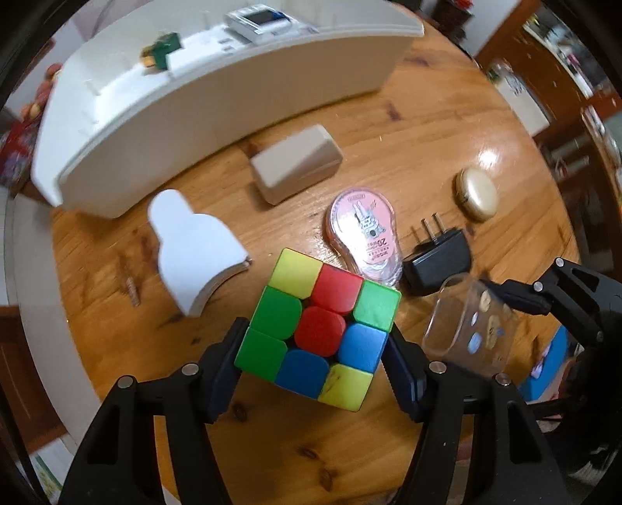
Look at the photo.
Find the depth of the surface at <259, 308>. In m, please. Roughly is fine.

0.09 m

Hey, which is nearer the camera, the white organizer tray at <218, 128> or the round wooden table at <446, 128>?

The white organizer tray

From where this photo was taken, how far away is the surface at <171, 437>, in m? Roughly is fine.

0.04 m

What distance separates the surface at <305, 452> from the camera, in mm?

143 mm

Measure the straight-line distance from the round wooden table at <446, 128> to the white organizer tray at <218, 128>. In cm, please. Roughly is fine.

22 cm

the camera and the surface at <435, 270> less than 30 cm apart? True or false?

True

